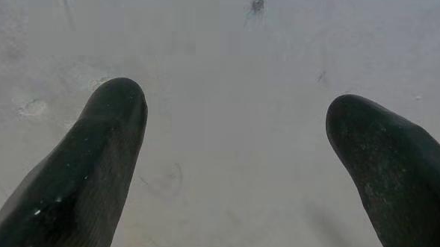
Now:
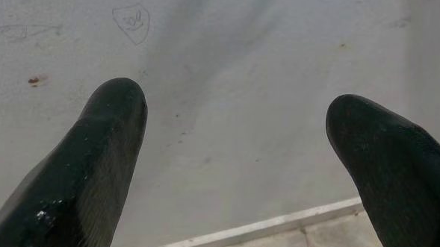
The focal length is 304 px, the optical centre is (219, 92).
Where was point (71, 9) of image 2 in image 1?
hidden
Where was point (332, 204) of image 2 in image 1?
out of view
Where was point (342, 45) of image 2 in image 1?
hidden
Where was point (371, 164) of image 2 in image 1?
on the gripper
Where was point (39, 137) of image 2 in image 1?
out of view
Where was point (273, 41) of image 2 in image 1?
[323, 170]
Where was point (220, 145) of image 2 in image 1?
out of view
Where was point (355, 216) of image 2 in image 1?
out of view
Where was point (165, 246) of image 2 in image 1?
out of view
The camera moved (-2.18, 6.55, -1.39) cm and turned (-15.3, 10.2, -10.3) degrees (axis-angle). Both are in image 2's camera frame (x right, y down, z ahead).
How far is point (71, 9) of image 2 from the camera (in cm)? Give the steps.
Same point in image 1: hidden, so can't triangulate
Depth by eye ≈ 25.9 cm
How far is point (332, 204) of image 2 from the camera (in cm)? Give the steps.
Same point in image 1: out of view, so can't triangulate
Depth by eye ≈ 84.9 cm
